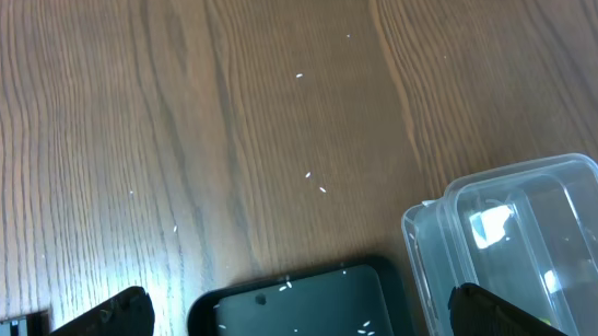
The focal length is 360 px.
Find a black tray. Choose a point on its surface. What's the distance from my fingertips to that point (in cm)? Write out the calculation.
Where the fingertips would meet: pixel (295, 305), depth ≈ 9.5 cm
Black tray: pixel (278, 325), depth ≈ 32.7 cm
Ahead = object depth − fingertip depth = 32.7 − 9.5 = 23.2 cm
Right of the fingertips ≈ -1.8 cm
Down from the fingertips ≈ 10.1 cm
Distance = √(ahead² + right² + down²) = √(23.2² + (-1.8)² + 10.1²) = 25.4 cm
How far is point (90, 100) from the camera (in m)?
0.36
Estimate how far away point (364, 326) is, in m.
0.33
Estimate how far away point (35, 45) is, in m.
0.37
